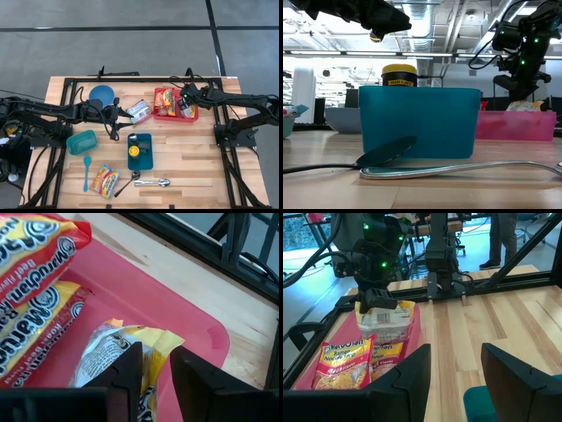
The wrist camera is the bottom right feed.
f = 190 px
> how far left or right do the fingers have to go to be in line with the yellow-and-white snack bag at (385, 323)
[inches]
left 5.0 inches
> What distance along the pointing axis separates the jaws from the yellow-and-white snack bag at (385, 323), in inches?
about 10.5 inches
